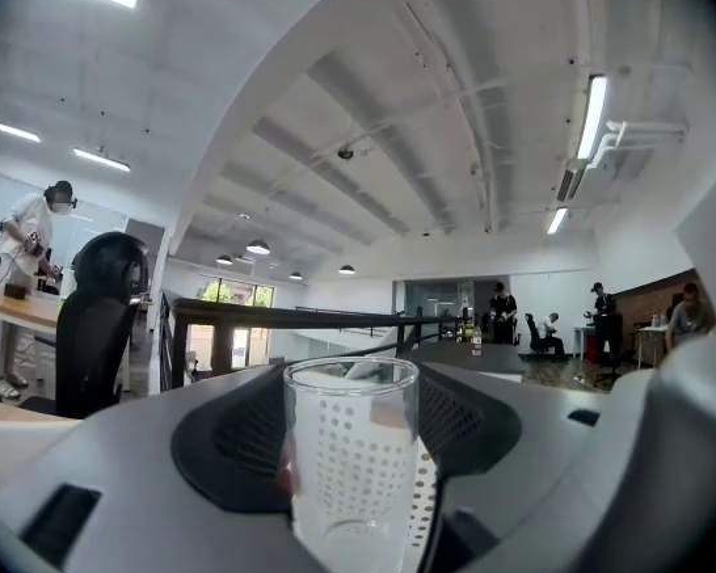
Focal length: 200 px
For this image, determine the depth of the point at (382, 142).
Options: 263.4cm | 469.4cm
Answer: 263.4cm
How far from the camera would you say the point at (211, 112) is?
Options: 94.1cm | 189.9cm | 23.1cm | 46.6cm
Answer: 189.9cm
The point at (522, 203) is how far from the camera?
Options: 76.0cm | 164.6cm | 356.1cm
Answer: 356.1cm
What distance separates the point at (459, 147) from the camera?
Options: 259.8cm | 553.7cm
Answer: 259.8cm
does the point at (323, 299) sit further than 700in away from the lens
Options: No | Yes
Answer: No
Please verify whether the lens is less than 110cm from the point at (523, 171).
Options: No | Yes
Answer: No
